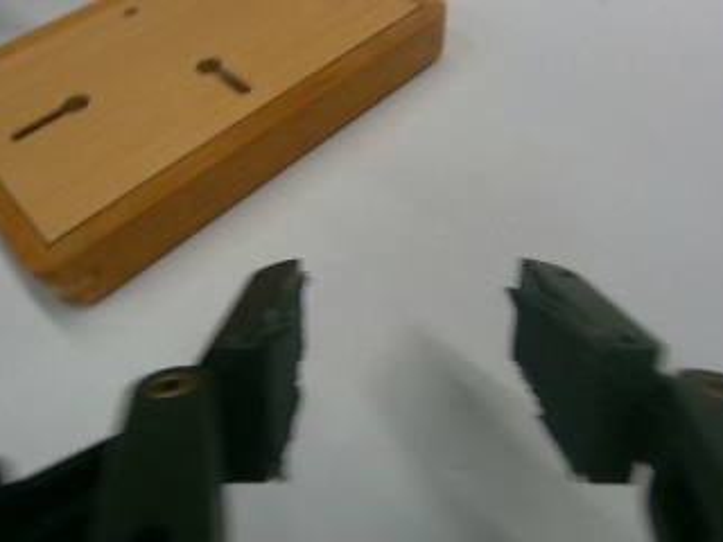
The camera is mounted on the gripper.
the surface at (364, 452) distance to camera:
12 centimeters
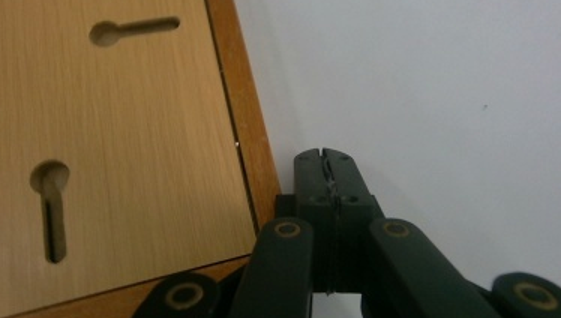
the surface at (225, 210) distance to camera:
9 centimeters
